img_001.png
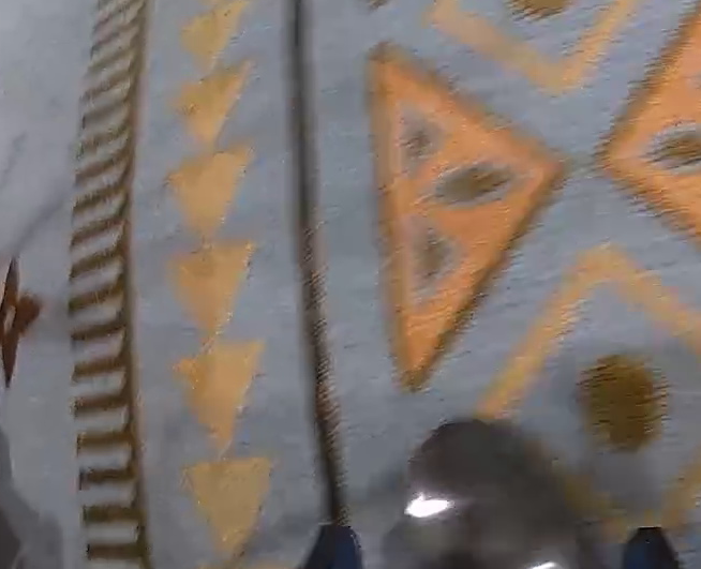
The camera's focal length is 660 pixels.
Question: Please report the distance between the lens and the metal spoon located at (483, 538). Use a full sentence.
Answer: The camera is separated from the metal spoon located at (483, 538) by 116 millimetres.

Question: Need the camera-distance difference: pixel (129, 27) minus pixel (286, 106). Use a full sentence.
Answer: With pixel (286, 106) set to zero depth, pixel (129, 27) sits at 45 millimetres.

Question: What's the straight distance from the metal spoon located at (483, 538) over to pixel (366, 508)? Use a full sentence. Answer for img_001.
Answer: The metal spoon located at (483, 538) and pixel (366, 508) are 30 millimetres apart.

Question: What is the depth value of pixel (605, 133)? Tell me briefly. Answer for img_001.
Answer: In camera coordinates, pixel (605, 133) has a depth of 129 millimetres.

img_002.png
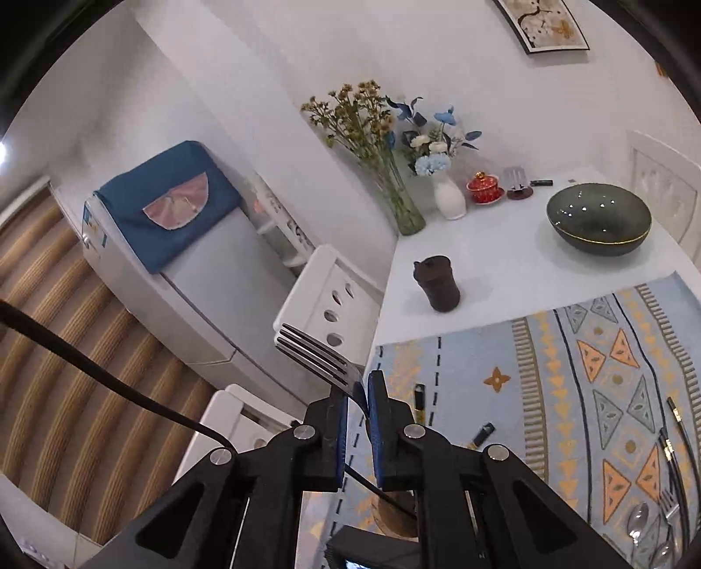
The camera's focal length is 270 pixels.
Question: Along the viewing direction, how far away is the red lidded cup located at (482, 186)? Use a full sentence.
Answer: The photo places the red lidded cup located at (482, 186) at a depth of 674 millimetres.

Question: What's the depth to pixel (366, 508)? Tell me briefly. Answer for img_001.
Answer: Pixel (366, 508) lies at roughly 137 millimetres from the camera.

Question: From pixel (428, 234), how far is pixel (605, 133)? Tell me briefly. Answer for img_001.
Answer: Between pixel (428, 234) and pixel (605, 133), the distance is 44 millimetres.

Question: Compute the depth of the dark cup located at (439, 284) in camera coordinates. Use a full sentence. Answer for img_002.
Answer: The distance between the lens and the dark cup located at (439, 284) is 479 millimetres.

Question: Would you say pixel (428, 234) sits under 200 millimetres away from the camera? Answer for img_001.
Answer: Yes

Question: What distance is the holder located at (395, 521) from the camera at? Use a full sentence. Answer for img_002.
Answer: The estimated depth of the holder located at (395, 521) from the camera is 194 millimetres.

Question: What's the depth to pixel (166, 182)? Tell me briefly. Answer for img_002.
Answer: From the lens, pixel (166, 182) is about 712 millimetres away.

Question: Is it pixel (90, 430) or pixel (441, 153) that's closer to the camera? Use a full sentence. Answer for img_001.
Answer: Looking at pixel (90, 430) and pixel (441, 153), what sits nearer the lens is pixel (441, 153).

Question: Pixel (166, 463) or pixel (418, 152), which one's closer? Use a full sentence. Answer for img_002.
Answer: Looking at pixel (418, 152) and pixel (166, 463), the camera sits closer to pixel (418, 152).

